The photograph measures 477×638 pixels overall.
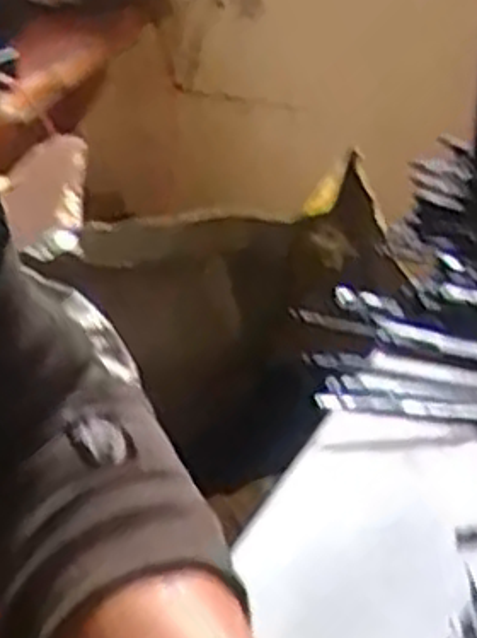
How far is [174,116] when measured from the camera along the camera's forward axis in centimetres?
161.7

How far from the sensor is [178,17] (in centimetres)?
156.2

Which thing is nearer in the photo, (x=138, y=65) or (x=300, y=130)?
(x=138, y=65)

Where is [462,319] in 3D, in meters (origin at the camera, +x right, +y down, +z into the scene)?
(0.108, 0.001, 0.480)

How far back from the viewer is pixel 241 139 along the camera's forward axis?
171.5cm

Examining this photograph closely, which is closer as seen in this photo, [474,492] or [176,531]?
[176,531]

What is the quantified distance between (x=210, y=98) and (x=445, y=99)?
1.214ft

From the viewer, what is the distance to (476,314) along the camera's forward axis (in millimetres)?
476

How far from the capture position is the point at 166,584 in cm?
25.3

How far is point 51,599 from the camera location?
26.0cm

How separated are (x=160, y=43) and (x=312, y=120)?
0.39 meters

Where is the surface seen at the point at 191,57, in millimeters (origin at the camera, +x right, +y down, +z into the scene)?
(-71, -399, 1573)

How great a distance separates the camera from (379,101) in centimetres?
172.4

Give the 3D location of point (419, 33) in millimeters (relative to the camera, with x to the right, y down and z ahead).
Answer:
(279, -436, 1561)

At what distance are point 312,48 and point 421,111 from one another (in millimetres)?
297

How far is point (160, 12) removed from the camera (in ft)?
5.12

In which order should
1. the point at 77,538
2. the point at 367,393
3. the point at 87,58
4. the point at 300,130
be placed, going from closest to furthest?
1. the point at 77,538
2. the point at 367,393
3. the point at 87,58
4. the point at 300,130

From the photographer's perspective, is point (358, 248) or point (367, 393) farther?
point (358, 248)

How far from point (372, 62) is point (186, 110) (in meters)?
0.34

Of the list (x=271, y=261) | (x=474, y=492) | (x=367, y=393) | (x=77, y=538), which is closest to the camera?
(x=77, y=538)

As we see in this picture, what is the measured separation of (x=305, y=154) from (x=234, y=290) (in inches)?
47.26

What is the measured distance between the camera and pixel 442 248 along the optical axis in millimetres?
501

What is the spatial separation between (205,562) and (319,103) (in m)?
1.66
